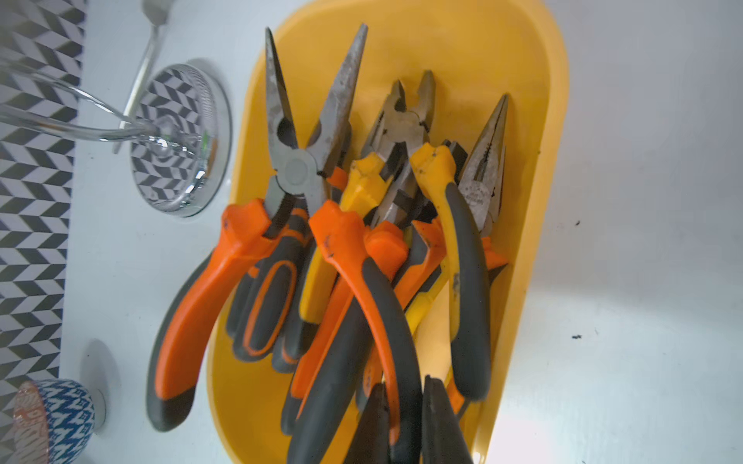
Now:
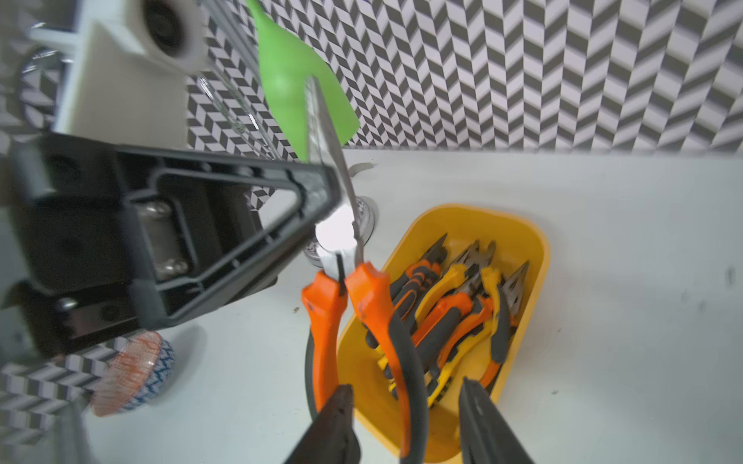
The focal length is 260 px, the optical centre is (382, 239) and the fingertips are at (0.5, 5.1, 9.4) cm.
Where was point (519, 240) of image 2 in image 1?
[485, 44]
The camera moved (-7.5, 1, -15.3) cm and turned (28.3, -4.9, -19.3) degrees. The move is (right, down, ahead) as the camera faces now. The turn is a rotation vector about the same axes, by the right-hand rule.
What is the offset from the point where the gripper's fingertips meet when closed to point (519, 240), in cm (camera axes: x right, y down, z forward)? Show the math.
Same point in image 1: (485, 44)
Lens distortion: small
With the camera's turn undone = (485, 44) rotated by (-28.3, 4.9, 19.3) degrees = (523, 234)
Disparity in y = 234 - 240 = -6 px, too small to triangulate
Estimated depth ≈ 29.9 cm
Right of the camera = (x - centre x) × depth / focal length = (519 - 382) × 29.9 / 260 = 15.8 cm
Down from the camera = (y - centre y) × depth / focal length = (240 - 239) × 29.9 / 260 = 0.1 cm
From the fingertips = (right, down, depth) - fingertips = (15.8, 0.1, 29.9) - (0.5, 5.1, 9.4) = (15.3, -5.0, 20.5) cm
Between the fingers? no
